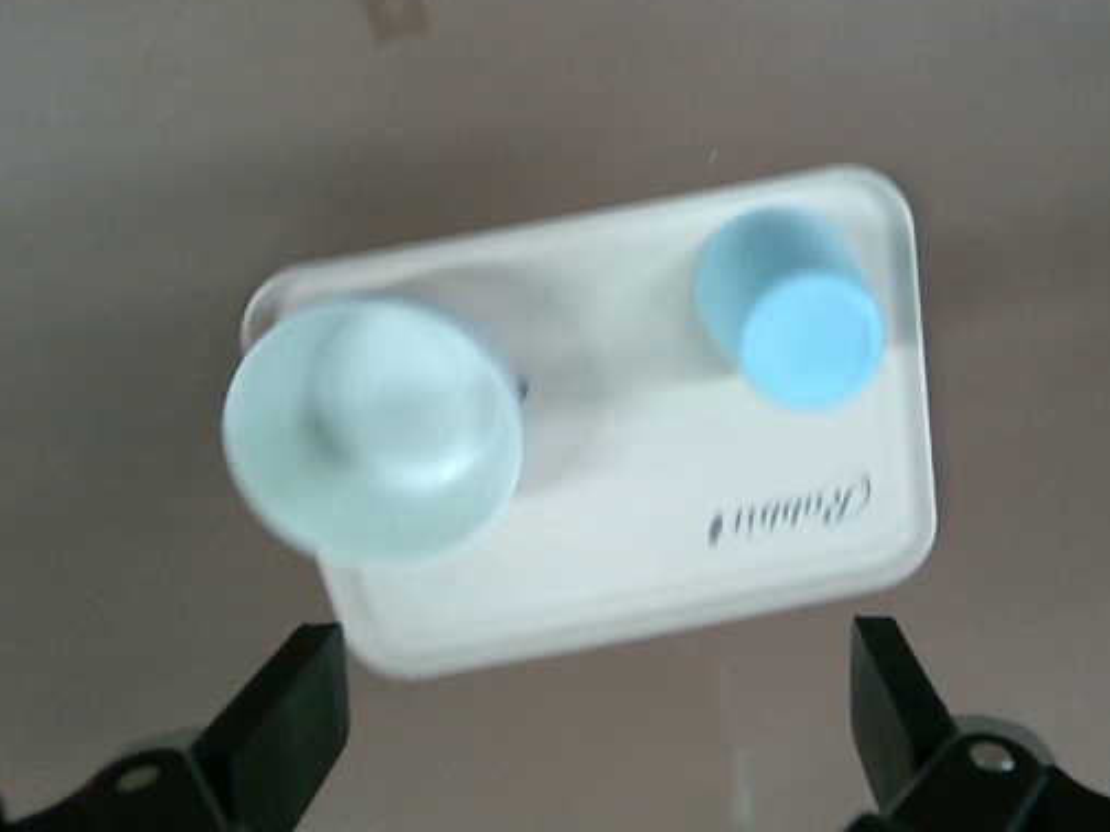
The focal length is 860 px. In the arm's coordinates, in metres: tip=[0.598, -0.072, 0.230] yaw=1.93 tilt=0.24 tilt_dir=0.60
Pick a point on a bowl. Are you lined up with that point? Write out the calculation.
Bowl: at (373, 430)
Where the gripper would land: (601, 282)
Offset right in the image ~ -0.109 m
Offset up in the image ~ -0.062 m
Image right, in the arm's axes = (cos(yaw), sin(yaw)) = (cos(1.93), sin(1.93)) = (-0.352, 0.936)
Image up, in the arm's axes = (-sin(yaw), cos(yaw)) = (-0.936, -0.352)
Move = offset right * image right + offset up * image up = -0.109 * (-0.352, 0.936) + (-0.062) * (-0.936, -0.352) = (0.096, -0.080) m
New position = tip + move = (0.598, -0.072) + (0.096, -0.080) = (0.694, -0.152) m
Length of the move = sqrt(0.096**2 + (-0.080)**2) = 0.125 m
Lined up (within 0.02 m)? 0.125 >= 0.02, so no
